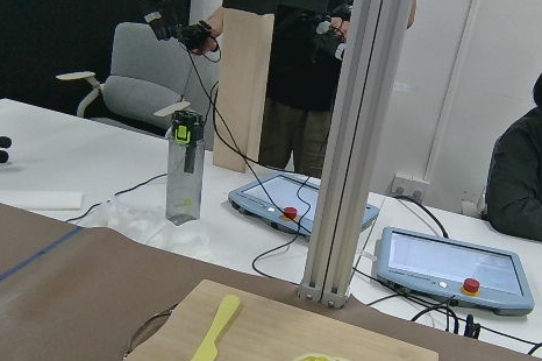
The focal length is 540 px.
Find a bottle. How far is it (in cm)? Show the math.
Position in the image: (186, 133)
Edge pixels: (183, 222), (187, 111)
Apparent size = sqrt((187 - 183)^2 + (222 - 111)^2) = 111 px
True size: about 22.3 cm
Distance from the camera = focal length * true size / apparent size = 540 * 22.3 / 111 = 108.5 cm
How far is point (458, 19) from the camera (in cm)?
234.4
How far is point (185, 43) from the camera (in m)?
1.457
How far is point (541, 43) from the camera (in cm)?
231.0
